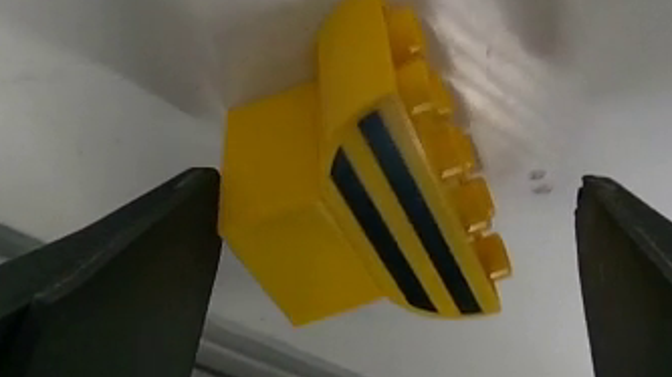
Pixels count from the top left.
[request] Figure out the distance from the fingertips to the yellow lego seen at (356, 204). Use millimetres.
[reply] Around 25 mm to the yellow lego seen at (356, 204).
